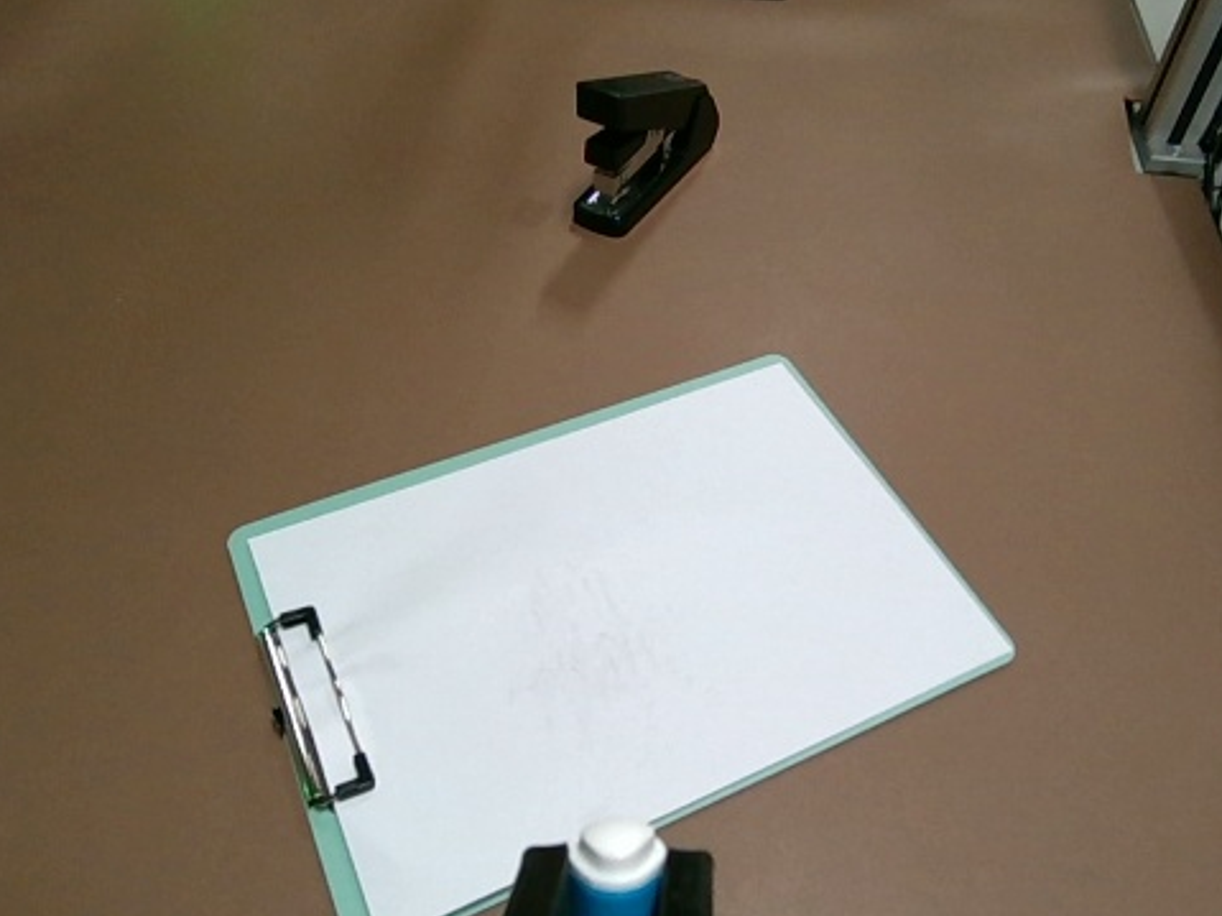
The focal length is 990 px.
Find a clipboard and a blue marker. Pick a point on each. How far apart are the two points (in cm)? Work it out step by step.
Clipboard: at (626, 608), depth: about 45.6 cm
Blue marker: at (616, 863), depth: about 15.3 cm
Difference across the image: about 2.9 cm
Depth difference = 45.6 - 15.3 = 30.3 cm
Distance = sqrt(difference across the image^2 + depth difference^2) = sqrt(2.9^2 + 30.3^2) = 30.4 cm
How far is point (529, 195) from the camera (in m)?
0.65
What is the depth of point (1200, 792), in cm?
41.8
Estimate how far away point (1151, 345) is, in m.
0.59
